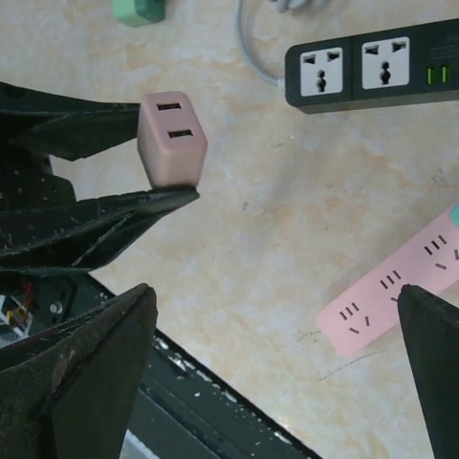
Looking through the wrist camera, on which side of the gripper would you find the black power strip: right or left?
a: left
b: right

b

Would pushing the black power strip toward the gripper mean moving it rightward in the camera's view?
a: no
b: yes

a

